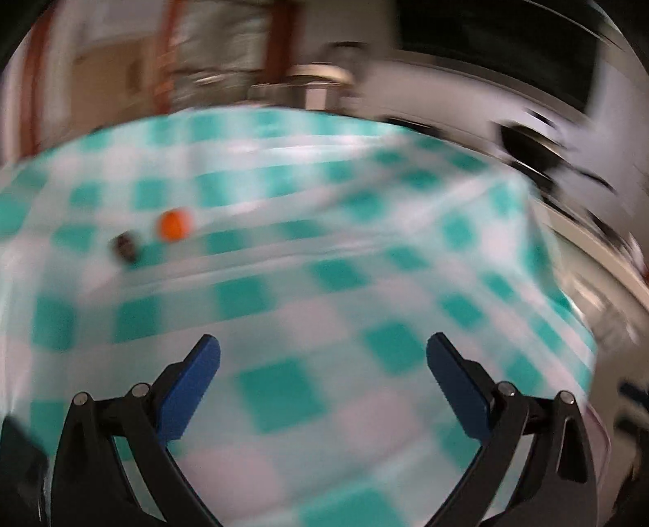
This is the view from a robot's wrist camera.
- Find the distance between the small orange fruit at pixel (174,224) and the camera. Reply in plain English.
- That's 0.284 m.
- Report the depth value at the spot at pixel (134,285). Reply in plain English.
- 0.227 m or so.
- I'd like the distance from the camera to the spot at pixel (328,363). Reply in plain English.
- Maybe 0.196 m.
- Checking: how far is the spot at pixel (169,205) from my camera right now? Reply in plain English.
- Roughly 0.321 m.
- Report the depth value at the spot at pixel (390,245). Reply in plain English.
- The spot at pixel (390,245) sits about 0.366 m away.
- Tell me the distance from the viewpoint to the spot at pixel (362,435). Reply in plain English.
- Roughly 0.146 m.
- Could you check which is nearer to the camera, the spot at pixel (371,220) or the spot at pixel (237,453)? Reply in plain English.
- Should be the spot at pixel (237,453).
